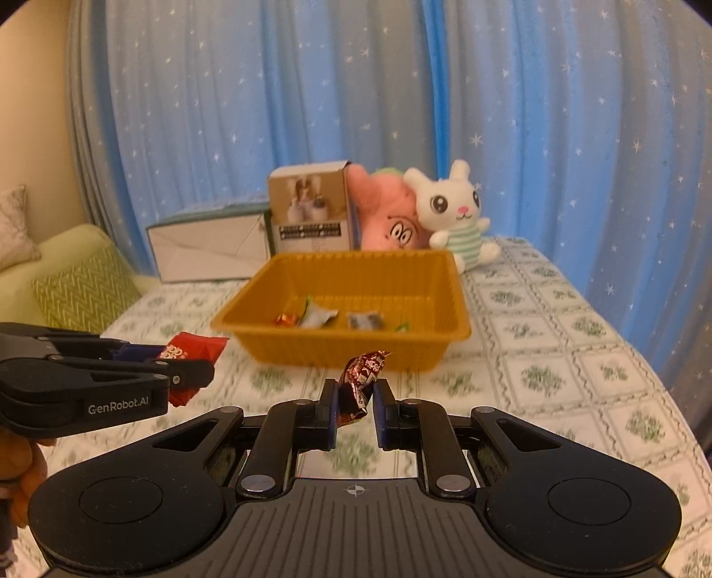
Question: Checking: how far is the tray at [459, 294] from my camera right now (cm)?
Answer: 35.7cm

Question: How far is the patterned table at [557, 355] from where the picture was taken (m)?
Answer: 0.345m

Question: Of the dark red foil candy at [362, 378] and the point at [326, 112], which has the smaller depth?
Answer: the dark red foil candy at [362, 378]

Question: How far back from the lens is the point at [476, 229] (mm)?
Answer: 522mm

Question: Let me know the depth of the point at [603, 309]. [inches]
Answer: 28.2in

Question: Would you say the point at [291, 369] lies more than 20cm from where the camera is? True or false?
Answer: true

